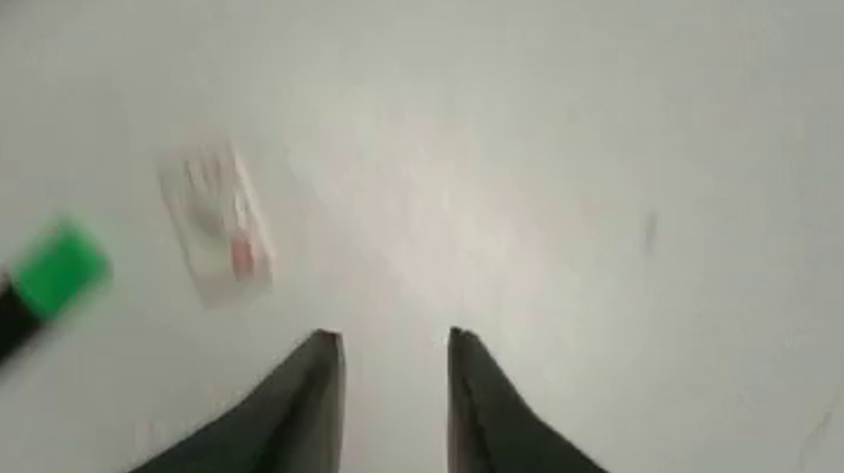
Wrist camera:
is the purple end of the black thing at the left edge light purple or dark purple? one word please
green
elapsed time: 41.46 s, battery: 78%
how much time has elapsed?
41.46 s have elapsed.
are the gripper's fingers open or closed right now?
open, with a gap between them
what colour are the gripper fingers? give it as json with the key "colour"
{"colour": "black"}
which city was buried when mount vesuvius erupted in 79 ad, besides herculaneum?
pompeii was buried in the eruption too.
Confirm or deny: the thing seen at x=217, y=220 is wider than 2.4cm. (Y/N)
Y
